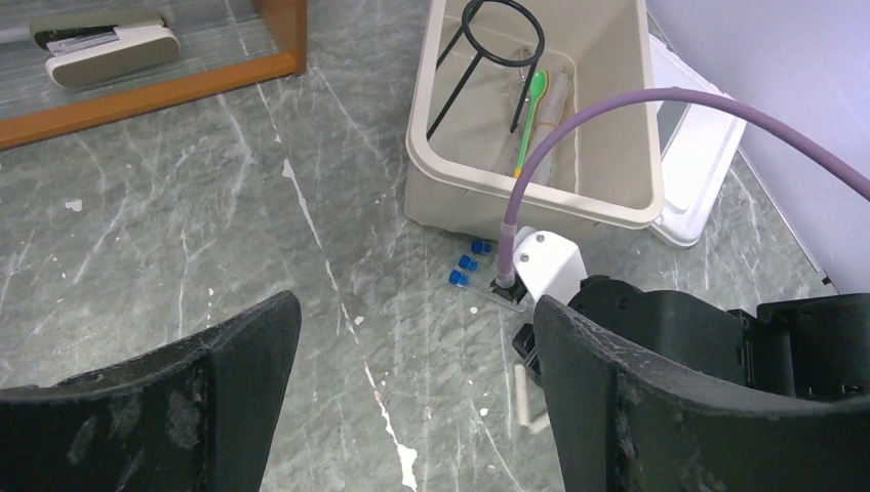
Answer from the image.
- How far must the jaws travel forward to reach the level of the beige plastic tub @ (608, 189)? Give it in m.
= 0.231
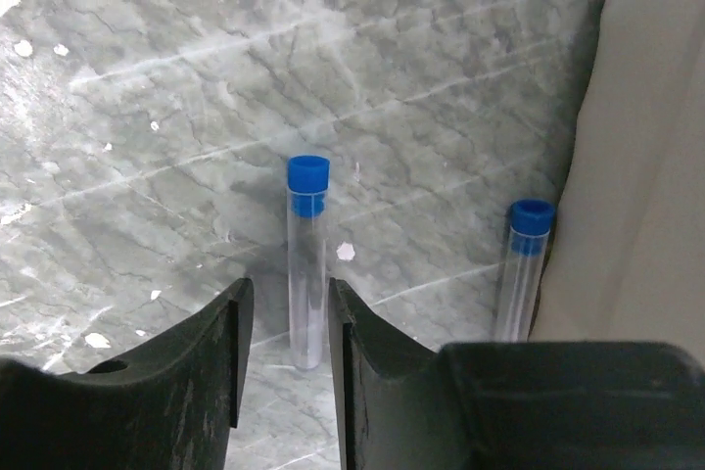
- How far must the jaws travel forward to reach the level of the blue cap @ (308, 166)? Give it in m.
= 0.016
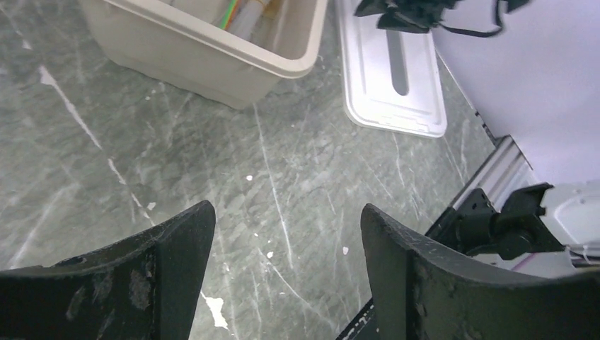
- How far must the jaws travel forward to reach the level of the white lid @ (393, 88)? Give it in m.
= 0.344
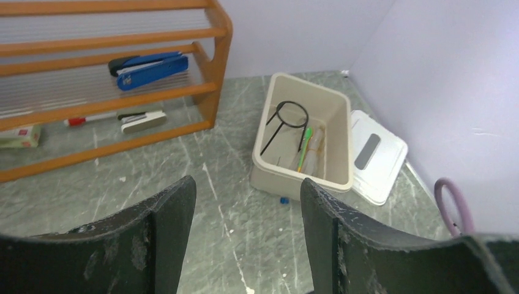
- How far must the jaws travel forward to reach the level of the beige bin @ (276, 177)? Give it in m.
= 0.218
